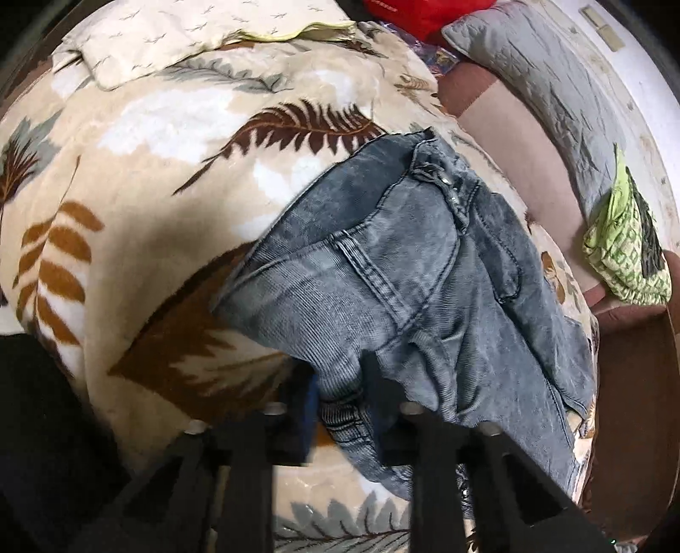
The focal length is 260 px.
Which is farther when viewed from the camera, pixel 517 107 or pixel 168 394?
pixel 517 107

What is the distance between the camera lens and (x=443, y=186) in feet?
0.64

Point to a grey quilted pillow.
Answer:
[548,85]

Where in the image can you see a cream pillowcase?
[186, 38]

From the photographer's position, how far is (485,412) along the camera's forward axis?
0.551ft

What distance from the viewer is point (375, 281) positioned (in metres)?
0.14

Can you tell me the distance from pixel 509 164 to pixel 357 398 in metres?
0.64

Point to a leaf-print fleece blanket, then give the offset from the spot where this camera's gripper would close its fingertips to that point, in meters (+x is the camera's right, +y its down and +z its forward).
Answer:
(140, 179), offset (-0.125, -0.106, -0.011)

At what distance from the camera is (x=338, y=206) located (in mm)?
163

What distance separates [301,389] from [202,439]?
4.3 cm

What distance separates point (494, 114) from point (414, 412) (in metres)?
0.66

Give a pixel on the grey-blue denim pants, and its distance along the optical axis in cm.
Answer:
(407, 289), 15.1 cm

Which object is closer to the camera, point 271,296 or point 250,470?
point 250,470

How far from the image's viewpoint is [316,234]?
0.15 metres

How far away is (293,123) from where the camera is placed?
0.18m

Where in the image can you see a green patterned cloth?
(625, 255)

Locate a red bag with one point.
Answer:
[420, 13]

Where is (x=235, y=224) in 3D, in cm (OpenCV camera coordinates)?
(-6.0, -3.9, 14.1)

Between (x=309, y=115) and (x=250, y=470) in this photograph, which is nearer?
(x=250, y=470)

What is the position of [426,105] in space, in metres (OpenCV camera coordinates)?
(0.169, -0.352, 0.382)

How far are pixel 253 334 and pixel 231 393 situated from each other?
0.105 feet

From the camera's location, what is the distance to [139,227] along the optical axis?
0.375ft

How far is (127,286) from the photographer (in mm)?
104
